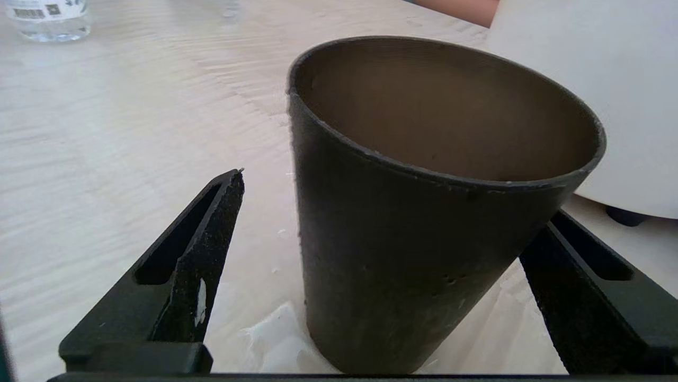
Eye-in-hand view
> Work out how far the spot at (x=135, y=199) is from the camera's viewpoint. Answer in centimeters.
23.2 centimeters
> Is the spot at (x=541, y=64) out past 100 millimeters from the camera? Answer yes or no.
yes
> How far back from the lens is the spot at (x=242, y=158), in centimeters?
28.4 centimeters
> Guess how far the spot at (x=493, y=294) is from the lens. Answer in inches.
7.8 inches
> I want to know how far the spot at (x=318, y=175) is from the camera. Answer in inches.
3.5 inches
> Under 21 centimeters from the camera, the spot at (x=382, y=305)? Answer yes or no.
yes
